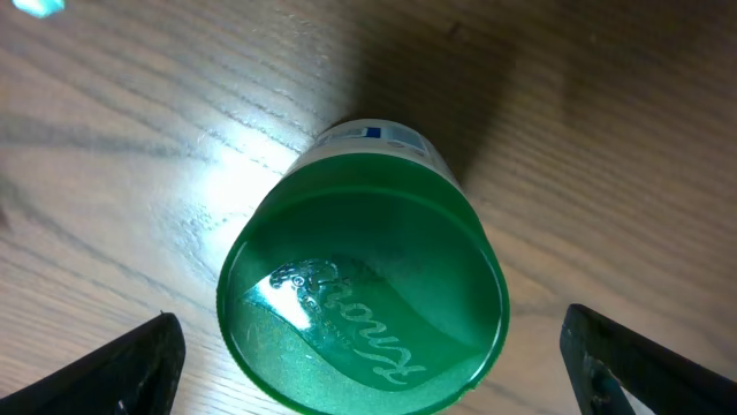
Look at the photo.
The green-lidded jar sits 2 cm from the gripper's fingertips.
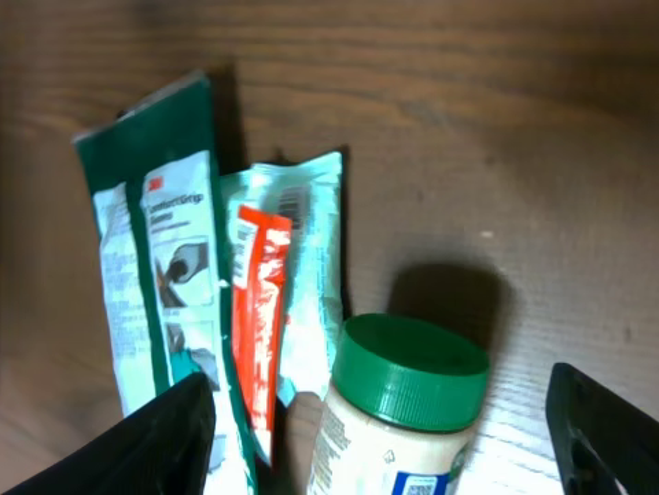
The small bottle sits 7 cm from the gripper's fingertips.
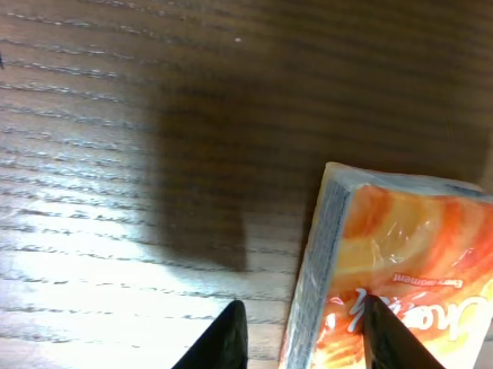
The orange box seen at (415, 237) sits 4 cm from the gripper's fingertips.
